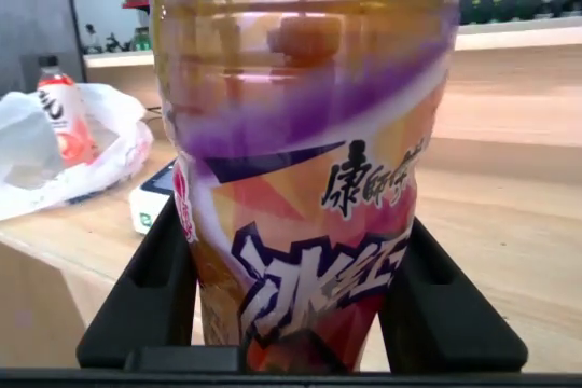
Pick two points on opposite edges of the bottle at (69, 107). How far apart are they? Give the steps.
Physical size ≈ 6.2 cm
Edges: (48, 116), (83, 103)
Apparent size = √((83 − 48)² + (116 − 103)²) = 37 px
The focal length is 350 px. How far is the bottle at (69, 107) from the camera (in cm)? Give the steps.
Depth = focal length × physical size ÷ apparent size = 350 × 6.2 ÷ 37 = 58.6 cm
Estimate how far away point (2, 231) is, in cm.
51.2
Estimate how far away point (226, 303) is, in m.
0.084
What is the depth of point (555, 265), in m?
0.323
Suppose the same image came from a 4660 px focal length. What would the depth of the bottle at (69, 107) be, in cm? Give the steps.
Depth = focal length × physical size ÷ apparent size = 4660 × 6.2 ÷ 37 = 780.9 cm
